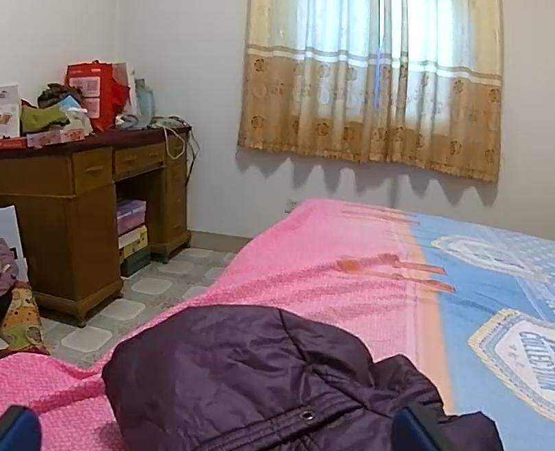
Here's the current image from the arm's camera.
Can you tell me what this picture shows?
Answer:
A bedroom with a dark purple jacket lying on a bed with pink and blue bedding, a cluttered wooden desk to the left, and a curtained window at the back.
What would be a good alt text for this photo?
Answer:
A dark jacket on a colorful bed in a bedroom with a wooden desk.
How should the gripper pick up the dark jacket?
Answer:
Pinch a fold of fabric and lift gently.
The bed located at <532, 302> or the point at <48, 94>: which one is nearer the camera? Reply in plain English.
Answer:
Of the two, the bed located at <532, 302> and the point at <48, 94>, the one nearest the camera is the bed located at <532, 302>.
